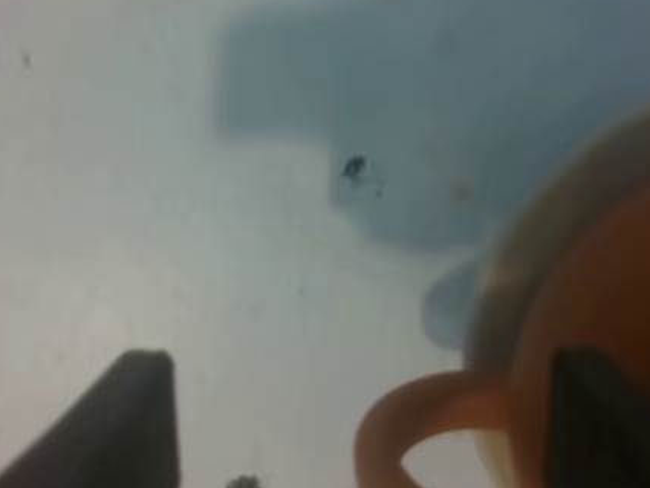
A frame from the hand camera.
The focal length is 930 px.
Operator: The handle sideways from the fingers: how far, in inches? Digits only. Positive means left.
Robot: -0.7
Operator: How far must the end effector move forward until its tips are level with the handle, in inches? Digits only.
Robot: 1.8
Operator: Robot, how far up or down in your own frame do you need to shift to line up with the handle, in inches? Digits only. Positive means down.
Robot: +1.5
